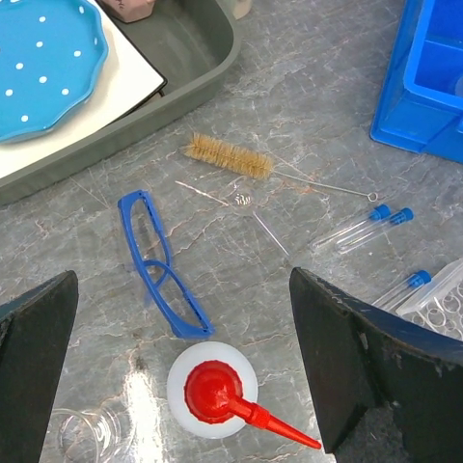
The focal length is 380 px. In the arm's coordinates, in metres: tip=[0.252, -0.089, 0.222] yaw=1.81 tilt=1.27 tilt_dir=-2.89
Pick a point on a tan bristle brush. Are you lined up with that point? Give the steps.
Tan bristle brush: pixel (238, 159)
Where the gripper would land if lowered vertically: (193, 335)
Error right in the picture ≈ 0.047 m
Error up in the picture ≈ 0.176 m
Picture right, in the arm's axes = (cos(yaw), sin(yaw)) = (cos(1.81), sin(1.81)) = (-0.237, 0.972)
Picture up, in the arm's axes = (-sin(yaw), cos(yaw)) = (-0.972, -0.237)
Move = error right * picture right + error up * picture up = 0.047 * (-0.237, 0.972) + 0.176 * (-0.972, -0.237) = (-0.182, 0.004) m
New position = tip + move = (0.252, -0.089) + (-0.182, 0.004) = (0.070, -0.085) m
Length of the move = sqrt((-0.182)^2 + 0.004^2) = 0.182 m
Lined up (within 0.02 m)? 0.182 >= 0.02, so no
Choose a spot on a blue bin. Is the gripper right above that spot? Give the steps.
Blue bin: pixel (453, 120)
Where the gripper would land if lowered vertically: (193, 335)
Error right in the picture ≈ 0.240 m
Error up in the picture ≈ 0.185 m
Picture right, in the arm's axes = (cos(yaw), sin(yaw)) = (cos(1.81), sin(1.81)) = (-0.237, 0.972)
Picture up, in the arm's axes = (-sin(yaw), cos(yaw)) = (-0.972, -0.237)
Move = error right * picture right + error up * picture up = 0.240 * (-0.237, 0.972) + 0.185 * (-0.972, -0.237) = (-0.237, 0.189) m
New position = tip + move = (0.252, -0.089) + (-0.237, 0.189) = (0.015, 0.100) m
Length of the move = sqrt((-0.237)^2 + 0.189^2) = 0.303 m
Lined up (within 0.02 m)? 0.303 >= 0.02, so no
